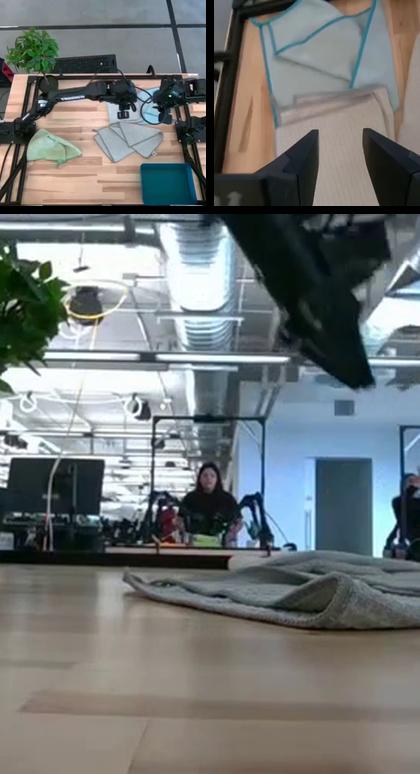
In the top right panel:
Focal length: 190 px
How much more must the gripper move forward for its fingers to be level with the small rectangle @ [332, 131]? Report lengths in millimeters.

171 mm in the pointing direction.

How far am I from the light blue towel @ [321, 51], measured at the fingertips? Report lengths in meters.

Distance is 0.261 m.

